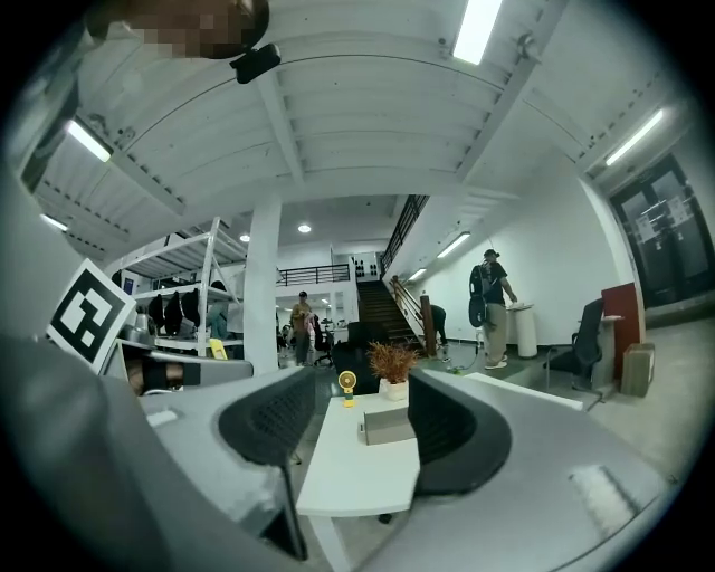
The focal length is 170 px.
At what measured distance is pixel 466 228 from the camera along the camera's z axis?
310.0 centimetres

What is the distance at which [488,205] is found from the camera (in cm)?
237.7

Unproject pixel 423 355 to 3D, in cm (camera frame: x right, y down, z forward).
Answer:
(140.1, 146.8, 326.5)

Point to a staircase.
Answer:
[388, 299]

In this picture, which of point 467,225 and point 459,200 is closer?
point 459,200

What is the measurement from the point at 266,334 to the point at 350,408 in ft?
3.626

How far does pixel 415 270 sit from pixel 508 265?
2.603 metres

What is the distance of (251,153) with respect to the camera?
1330 millimetres

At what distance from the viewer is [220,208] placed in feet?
5.658

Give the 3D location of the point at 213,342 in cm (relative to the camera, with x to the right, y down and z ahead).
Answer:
(-15.3, 6.1, 14.5)

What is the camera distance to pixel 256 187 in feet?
5.605

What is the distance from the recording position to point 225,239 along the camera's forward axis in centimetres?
122.8

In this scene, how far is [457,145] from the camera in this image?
1403 millimetres

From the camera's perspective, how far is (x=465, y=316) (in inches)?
138.49

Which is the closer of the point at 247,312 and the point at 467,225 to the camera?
the point at 247,312

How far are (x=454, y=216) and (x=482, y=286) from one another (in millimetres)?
1449

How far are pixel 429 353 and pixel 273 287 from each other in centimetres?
306.1

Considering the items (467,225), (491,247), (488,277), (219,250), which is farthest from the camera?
(467,225)
